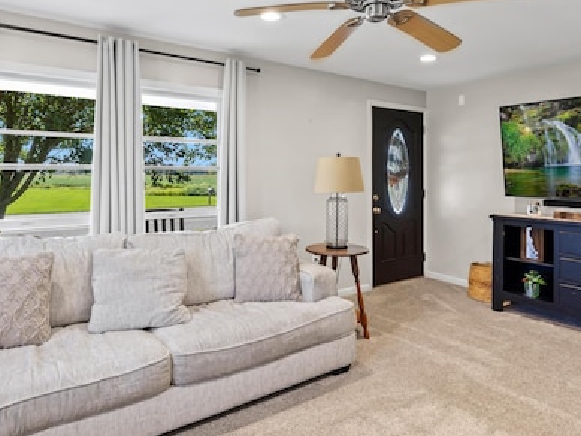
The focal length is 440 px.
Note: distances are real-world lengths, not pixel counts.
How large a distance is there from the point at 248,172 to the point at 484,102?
9.22 ft

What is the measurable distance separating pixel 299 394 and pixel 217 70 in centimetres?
262

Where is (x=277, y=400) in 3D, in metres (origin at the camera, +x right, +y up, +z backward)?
(-0.08, -1.05, -2.75)

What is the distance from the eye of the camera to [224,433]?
2.43 metres

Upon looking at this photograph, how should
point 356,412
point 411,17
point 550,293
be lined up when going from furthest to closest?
point 550,293, point 356,412, point 411,17

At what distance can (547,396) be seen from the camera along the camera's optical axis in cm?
280

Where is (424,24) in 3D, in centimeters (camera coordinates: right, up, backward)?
(65, 94, -204)

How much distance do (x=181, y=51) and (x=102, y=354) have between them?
2.44m

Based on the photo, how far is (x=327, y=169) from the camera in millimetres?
3691

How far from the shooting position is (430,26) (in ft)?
6.77

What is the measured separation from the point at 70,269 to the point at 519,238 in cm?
397

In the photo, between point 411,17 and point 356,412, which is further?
point 356,412

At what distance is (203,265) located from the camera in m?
3.10

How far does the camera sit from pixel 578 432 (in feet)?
7.99

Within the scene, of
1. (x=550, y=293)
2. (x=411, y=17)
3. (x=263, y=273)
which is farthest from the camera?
(x=550, y=293)

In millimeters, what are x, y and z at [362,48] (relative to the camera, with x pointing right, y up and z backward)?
(612, 1454, -3607)

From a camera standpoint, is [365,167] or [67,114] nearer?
[67,114]

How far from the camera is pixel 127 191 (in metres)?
3.25

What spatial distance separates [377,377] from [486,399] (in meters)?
0.65

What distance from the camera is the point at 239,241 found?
319 cm

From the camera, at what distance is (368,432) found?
2426 millimetres

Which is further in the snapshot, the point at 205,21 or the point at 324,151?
the point at 324,151

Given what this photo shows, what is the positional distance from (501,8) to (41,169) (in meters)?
3.32
